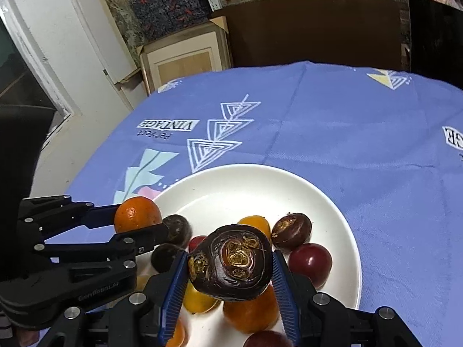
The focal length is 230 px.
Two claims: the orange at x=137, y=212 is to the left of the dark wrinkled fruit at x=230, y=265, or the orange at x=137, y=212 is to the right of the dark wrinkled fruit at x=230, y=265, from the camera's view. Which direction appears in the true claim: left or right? left
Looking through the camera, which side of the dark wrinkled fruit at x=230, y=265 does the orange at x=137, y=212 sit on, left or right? left
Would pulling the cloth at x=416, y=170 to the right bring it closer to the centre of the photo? no
